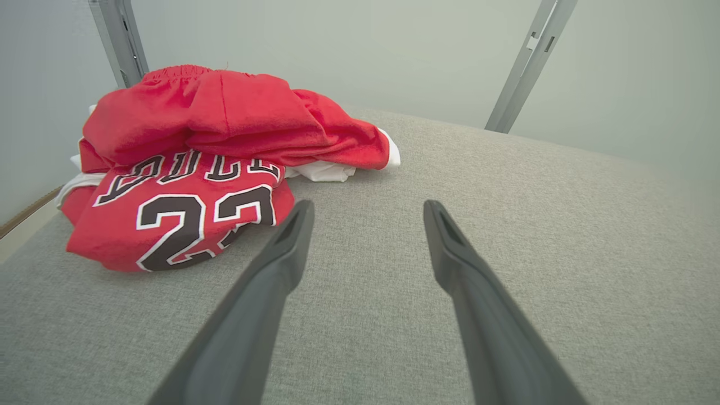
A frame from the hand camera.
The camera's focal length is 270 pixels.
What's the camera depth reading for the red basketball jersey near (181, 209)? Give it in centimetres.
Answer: 18.1
